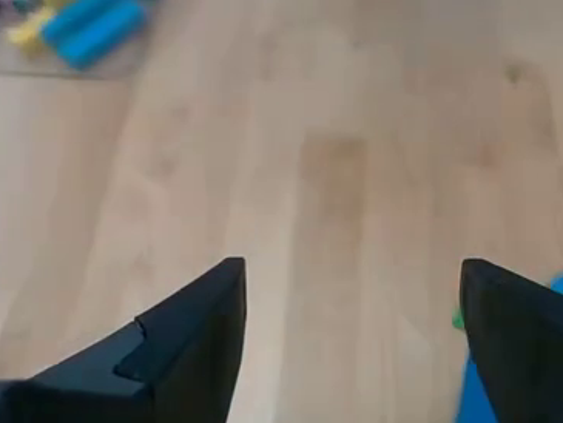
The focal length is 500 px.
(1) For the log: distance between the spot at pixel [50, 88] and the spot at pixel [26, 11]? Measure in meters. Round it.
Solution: approximately 0.09 m
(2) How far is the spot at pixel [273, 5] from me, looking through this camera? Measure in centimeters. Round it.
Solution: approximately 44 cm
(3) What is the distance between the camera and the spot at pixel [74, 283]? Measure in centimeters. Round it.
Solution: approximately 35 cm
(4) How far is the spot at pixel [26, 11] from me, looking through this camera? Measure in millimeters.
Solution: approximately 451 mm
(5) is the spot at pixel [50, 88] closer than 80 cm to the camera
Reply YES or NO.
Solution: YES
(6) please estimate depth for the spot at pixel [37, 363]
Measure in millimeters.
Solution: approximately 327 mm
